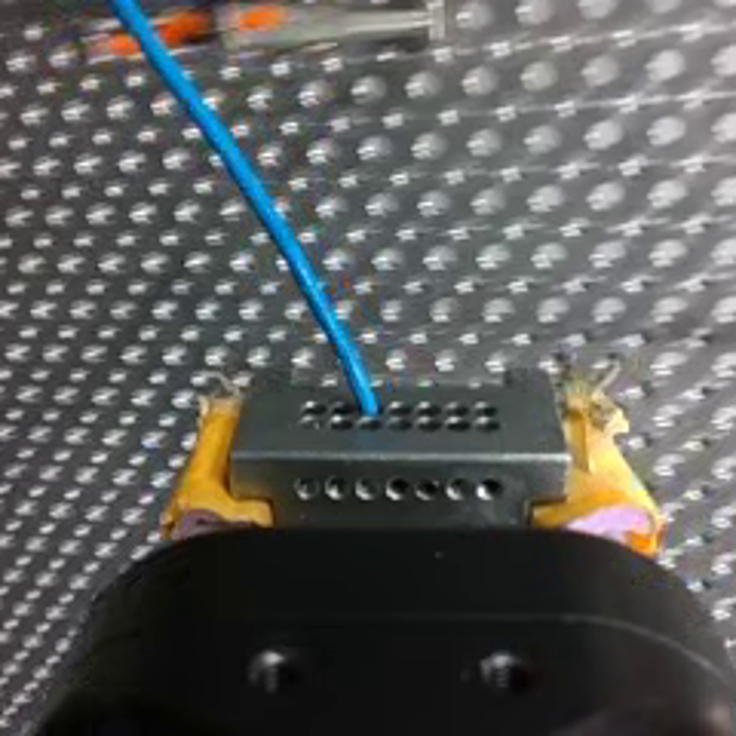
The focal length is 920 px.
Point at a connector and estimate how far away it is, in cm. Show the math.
Pixel: (394, 430)
Endpoints: (228, 466), (565, 444)
Apparent span = sqrt((565 - 228)^2 + (466 - 444)^2) = 338 px
Physical span ≈ 4.4 cm
Distance = focal length * physical span / apparent span = 920 * 4.4 / 338 = 12.0 cm
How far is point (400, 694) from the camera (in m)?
0.071
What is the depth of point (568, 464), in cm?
11.6
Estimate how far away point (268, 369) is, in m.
0.379
